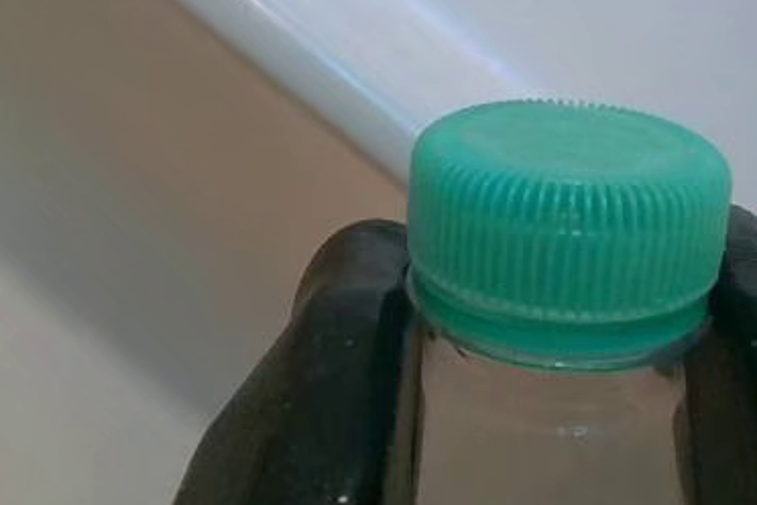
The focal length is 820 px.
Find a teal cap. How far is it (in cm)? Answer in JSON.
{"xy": [570, 231], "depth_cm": 6.6}
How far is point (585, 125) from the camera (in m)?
0.082
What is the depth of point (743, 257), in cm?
8.1
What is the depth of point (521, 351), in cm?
7.2
